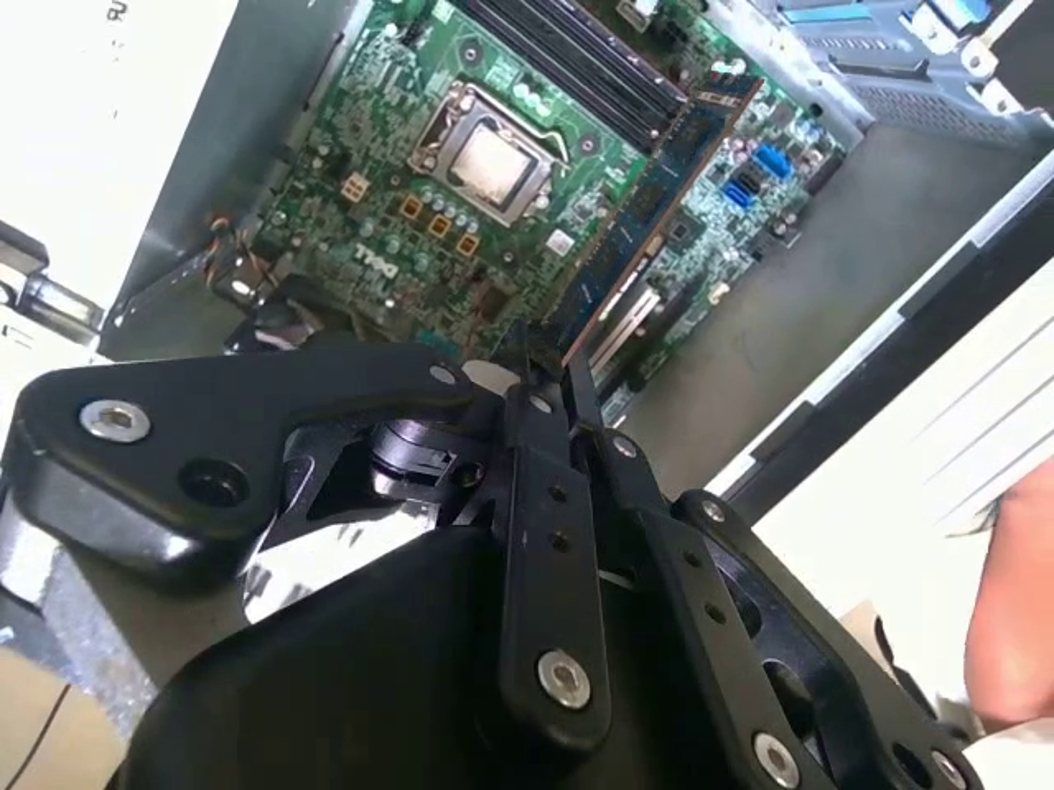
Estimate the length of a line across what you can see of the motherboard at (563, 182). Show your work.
True span ≈ 24.6 cm
Edges: (341, 67), (740, 273)
Apparent span = sqrt((740 - 341)^2 + (273 - 67)^2) = 449 px
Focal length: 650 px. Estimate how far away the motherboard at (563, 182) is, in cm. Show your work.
Depth = focal length * true span / apparent span = 650 * 24.6 / 449 = 35.6 cm
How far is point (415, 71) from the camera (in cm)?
33.0
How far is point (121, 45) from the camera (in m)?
0.198
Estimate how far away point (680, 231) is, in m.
0.370
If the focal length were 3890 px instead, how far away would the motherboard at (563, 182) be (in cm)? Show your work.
Depth = focal length * true span / apparent span = 3890 * 24.6 / 449 = 213.1 cm
